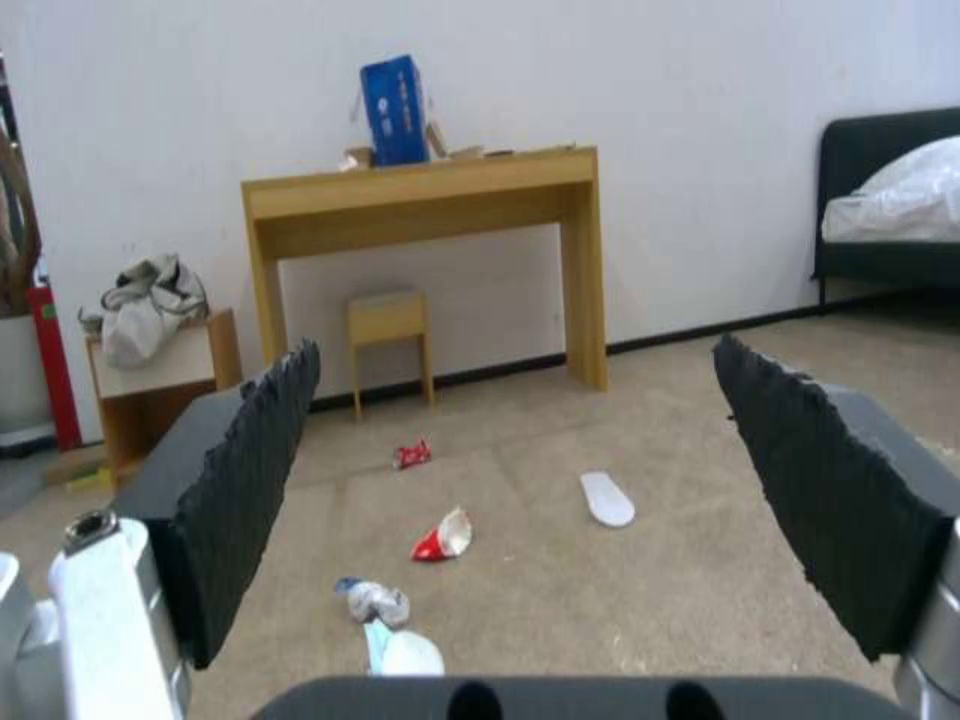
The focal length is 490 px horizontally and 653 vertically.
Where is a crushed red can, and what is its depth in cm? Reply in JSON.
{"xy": [405, 456], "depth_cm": 165.7}
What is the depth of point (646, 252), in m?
2.58
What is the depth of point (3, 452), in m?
2.19
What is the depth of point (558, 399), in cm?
208.6
